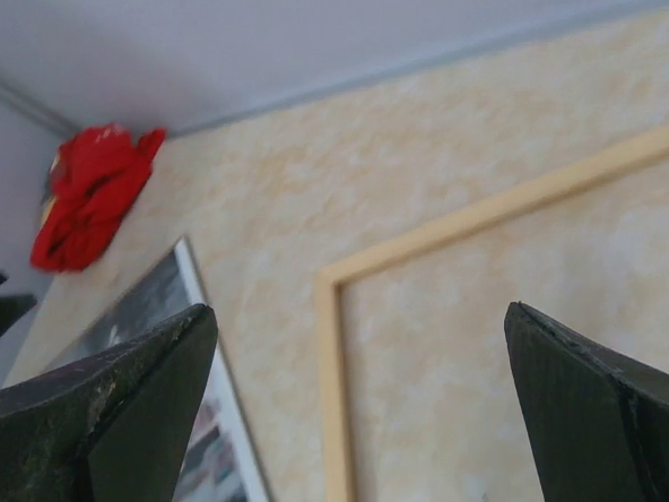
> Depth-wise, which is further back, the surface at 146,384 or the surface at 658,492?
It would be the surface at 146,384.
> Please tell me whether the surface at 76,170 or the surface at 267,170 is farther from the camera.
Farther: the surface at 76,170
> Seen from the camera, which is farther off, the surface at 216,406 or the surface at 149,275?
The surface at 149,275 is more distant.
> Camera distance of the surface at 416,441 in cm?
It's roughly 35.6 cm from the lens.
